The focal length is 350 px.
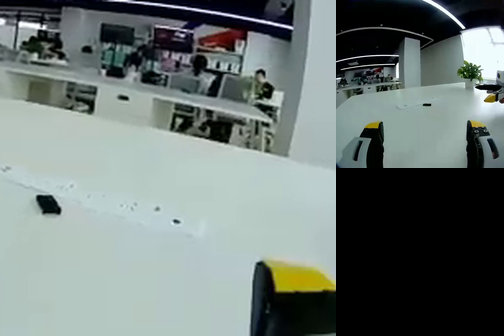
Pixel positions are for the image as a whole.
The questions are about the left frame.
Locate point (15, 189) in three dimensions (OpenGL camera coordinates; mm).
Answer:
(-174, -28, -374)

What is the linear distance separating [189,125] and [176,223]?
140.71 inches

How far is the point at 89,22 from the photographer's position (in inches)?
170.16

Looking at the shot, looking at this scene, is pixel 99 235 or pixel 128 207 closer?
pixel 99 235

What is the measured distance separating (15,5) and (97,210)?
4.715 metres

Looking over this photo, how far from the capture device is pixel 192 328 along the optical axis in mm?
230

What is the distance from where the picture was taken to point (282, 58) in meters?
4.866

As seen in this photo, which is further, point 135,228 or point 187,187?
point 187,187

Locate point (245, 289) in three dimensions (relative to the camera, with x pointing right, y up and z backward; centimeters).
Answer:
(7.4, -10.6, -29.0)

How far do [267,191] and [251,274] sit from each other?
0.292m

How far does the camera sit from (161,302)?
25.2 cm

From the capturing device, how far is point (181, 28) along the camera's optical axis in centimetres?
460.3

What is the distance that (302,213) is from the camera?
50.4cm

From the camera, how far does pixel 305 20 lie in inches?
86.26

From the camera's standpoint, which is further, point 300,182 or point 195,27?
point 195,27

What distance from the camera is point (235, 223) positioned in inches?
16.80

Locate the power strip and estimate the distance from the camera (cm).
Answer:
[104, 205], 39.4 cm

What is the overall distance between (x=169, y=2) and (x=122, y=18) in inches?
28.49
